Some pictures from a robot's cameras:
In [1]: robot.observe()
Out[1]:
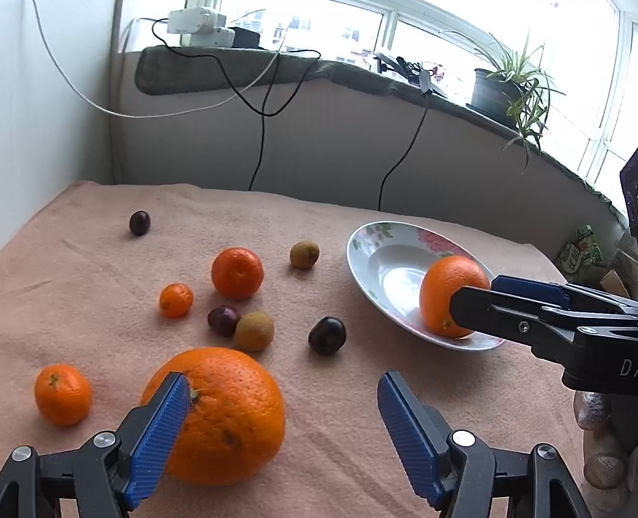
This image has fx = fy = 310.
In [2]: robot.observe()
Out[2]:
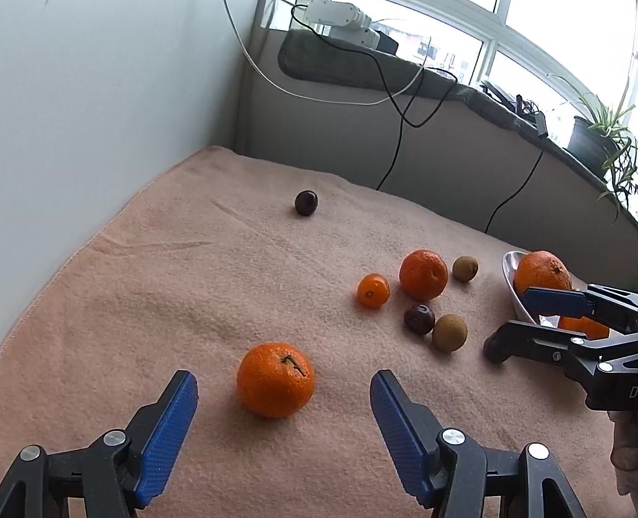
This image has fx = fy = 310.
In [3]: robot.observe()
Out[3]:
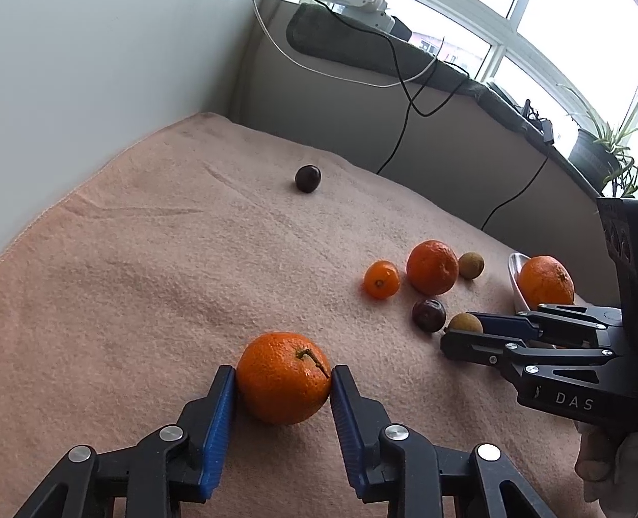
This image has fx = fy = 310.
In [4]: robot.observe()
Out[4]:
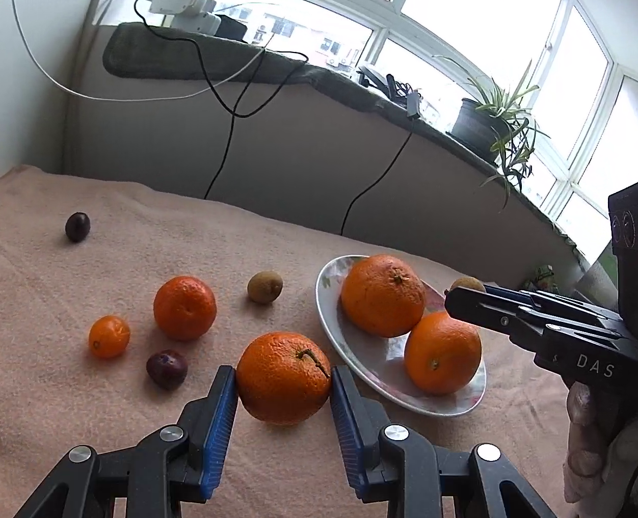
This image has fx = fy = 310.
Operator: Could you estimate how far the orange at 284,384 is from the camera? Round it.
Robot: 0.10 meters.
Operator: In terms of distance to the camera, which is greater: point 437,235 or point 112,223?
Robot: Point 437,235.
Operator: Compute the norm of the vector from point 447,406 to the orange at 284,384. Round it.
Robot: 0.16 meters.
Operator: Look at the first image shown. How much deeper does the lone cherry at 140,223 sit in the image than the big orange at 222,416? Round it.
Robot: 0.16 meters.
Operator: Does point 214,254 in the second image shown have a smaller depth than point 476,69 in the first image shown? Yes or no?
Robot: Yes.
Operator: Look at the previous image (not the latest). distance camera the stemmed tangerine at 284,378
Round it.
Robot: 0.10 meters.
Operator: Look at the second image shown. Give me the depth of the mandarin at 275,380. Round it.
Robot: 0.13 meters.
